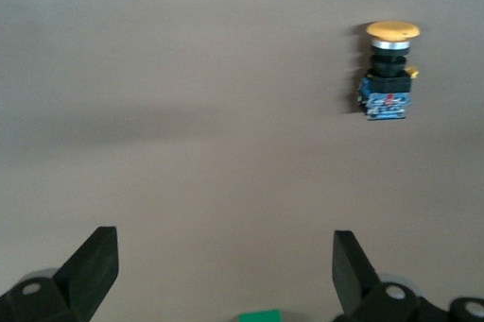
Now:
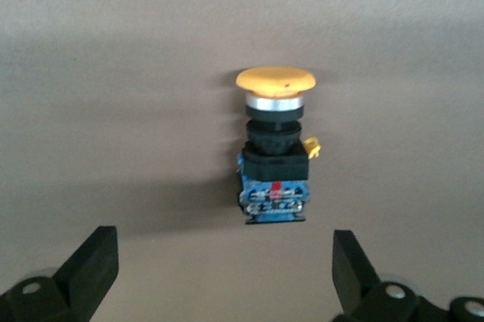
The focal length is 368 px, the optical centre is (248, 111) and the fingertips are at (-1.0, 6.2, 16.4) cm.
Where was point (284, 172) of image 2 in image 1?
[395, 87]
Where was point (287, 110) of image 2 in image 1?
[400, 49]
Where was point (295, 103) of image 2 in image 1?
[405, 45]
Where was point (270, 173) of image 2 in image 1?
[387, 88]
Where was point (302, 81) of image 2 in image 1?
[411, 31]
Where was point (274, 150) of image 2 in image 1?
[389, 74]
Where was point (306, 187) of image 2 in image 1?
[408, 97]
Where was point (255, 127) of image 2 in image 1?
[378, 59]
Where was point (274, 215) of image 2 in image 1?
[386, 114]
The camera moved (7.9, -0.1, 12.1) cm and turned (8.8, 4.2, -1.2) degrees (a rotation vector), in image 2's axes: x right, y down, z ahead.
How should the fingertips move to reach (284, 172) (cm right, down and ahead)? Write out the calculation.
Same point in image 1: (395, 87)
Lens distortion: small
With the camera's turn undone = (395, 87) rotated by (-8.8, -4.2, 1.2) degrees = (365, 146)
Parallax in x = 365 - 284 = 81 px
Pixels from centre = 365 - 248 = 117 px
Depth = (focal length * move right - pixels from centre * move ahead) / parallax = (368 * 7.9 - 117 * 12.1) / 81 = (2907.2 - 1415.7) / 81 = 1491.5 / 81 = 18.4 cm
Right of the camera = (x - centre x) * depth / focal length = (284 - 248) * 18.4 / 368 = 1.8 cm
Down from the camera = (y - centre y) * depth / focal length = (172 - 111) * 18.4 / 368 = 3.0 cm
Offset = (right, down, depth) - fingertips = (1.8, 3.0, 18.4) - (-1.0, 6.2, 16.4) = (2.8, -3.2, 2.0) cm
Would closing now pinch that exact spot? no
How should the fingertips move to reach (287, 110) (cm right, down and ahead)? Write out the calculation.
Same point in image 1: (400, 49)
Lens distortion: small
With the camera's turn undone = (400, 49) rotated by (-8.8, -4.2, 1.2) degrees = (368, 110)
Parallax in x = 368 - 287 = 81 px
Pixels from centre = 368 - 248 = 120 px
Depth = (focal length * move right - pixels from centre * move ahead) / parallax = (368 * 7.9 - 120 * 12.1) / 81 = (2907.2 - 1452) / 81 = 1455.2 / 81 = 18.0 cm
Right of the camera = (x - centre x) * depth / focal length = (287 - 248) * 18.0 / 368 = 1.9 cm
Down from the camera = (y - centre y) * depth / focal length = (110 - 111) * 18.0 / 368 = 0.0 cm
Offset = (right, down, depth) - fingertips = (1.9, 0.0, 18.0) - (-1.0, 6.2, 16.4) = (2.9, -6.2, 1.6) cm
Would closing now pinch that exact spot? no
